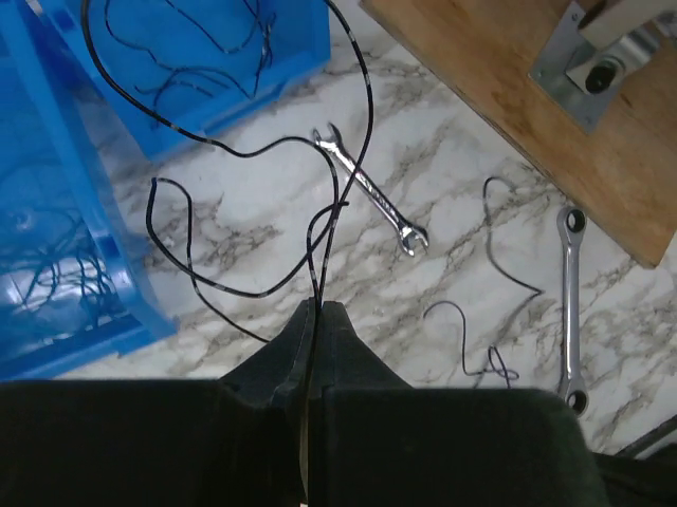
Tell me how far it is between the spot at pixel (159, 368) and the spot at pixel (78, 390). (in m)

Around 0.334m, point to point.

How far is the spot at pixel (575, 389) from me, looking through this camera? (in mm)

About 449mm.

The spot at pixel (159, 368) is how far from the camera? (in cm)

33.3cm or so.

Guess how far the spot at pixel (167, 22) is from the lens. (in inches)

That's 12.6in.

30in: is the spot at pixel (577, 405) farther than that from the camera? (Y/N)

N.

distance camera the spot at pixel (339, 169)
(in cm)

The depth is 37.0cm.

